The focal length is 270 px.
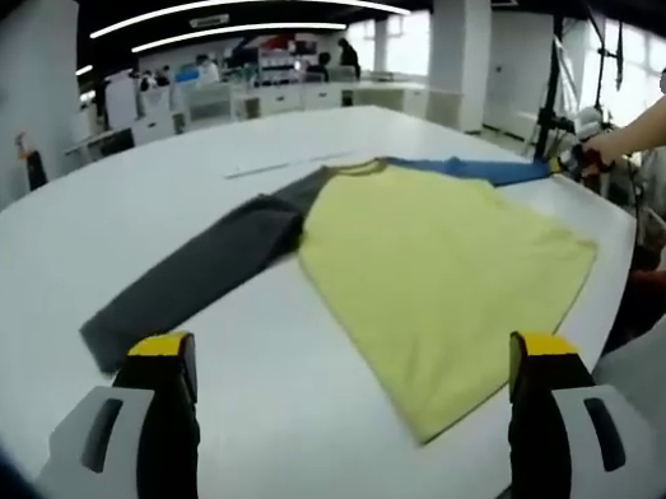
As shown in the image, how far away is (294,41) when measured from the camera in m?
4.478

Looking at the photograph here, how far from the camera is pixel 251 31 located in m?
4.377

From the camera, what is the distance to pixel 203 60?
14.317ft

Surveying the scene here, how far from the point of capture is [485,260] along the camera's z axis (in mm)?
273

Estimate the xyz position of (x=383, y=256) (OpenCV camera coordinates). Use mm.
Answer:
(55, 8, 289)

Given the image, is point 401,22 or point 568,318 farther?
point 401,22

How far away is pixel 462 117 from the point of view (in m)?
3.472

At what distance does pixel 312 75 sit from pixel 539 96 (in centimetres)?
358.9

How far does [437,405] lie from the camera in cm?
15.4

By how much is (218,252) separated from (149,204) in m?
0.257

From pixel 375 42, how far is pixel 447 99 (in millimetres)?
2998

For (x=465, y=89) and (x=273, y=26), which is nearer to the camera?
(x=465, y=89)

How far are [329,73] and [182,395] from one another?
385.1cm

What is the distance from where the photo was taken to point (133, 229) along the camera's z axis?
13.96 inches

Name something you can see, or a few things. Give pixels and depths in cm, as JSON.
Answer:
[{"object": "white table", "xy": [315, 406], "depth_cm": 16.5}]

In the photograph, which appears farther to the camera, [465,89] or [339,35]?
[339,35]

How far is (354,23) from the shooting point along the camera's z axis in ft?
15.661

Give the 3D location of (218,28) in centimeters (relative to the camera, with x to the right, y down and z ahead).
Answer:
(-259.6, -460.0, 394.2)
